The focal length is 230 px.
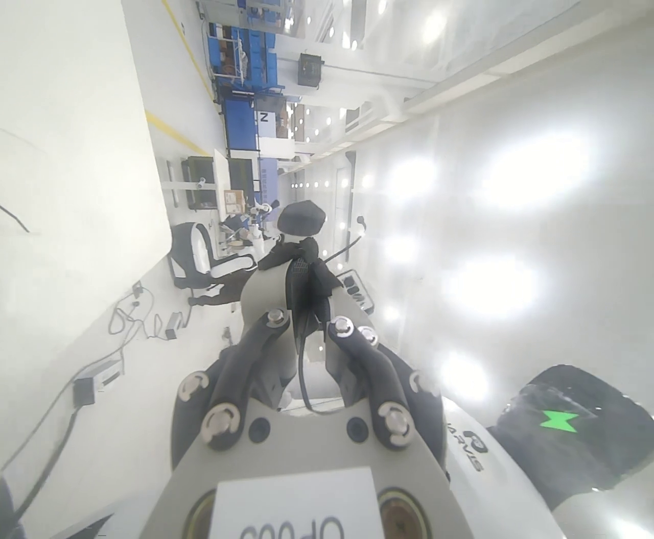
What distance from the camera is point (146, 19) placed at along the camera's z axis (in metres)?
2.336

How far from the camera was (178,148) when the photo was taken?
9.701ft

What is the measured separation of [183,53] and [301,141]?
351.8 cm

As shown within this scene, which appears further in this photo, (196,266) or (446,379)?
(446,379)

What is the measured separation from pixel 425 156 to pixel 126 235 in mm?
5117

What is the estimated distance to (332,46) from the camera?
4.719 meters

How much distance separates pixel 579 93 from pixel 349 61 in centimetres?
406.3

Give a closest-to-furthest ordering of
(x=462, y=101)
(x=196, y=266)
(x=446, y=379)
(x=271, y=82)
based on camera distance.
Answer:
(x=196, y=266), (x=462, y=101), (x=446, y=379), (x=271, y=82)

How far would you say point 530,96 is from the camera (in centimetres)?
291.7

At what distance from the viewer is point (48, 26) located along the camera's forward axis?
0.311 m

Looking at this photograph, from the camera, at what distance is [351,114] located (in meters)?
5.662

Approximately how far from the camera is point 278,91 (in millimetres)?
5058

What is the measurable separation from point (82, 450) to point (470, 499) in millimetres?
1676

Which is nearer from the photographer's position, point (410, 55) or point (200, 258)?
point (200, 258)

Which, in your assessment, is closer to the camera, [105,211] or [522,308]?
[105,211]

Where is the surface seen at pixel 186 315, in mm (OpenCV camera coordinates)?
(-1476, 547, 2621)

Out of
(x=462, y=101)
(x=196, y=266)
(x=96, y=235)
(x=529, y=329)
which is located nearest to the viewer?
(x=96, y=235)

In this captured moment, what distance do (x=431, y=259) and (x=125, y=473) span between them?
4.740m

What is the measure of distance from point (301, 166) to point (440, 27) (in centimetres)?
395.1

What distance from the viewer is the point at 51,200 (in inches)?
11.61

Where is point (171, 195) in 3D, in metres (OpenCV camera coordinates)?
(-1.608, -0.812, 2.570)

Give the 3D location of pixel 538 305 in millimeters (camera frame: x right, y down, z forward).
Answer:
(2961, 507, 3017)

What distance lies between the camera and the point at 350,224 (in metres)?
6.344
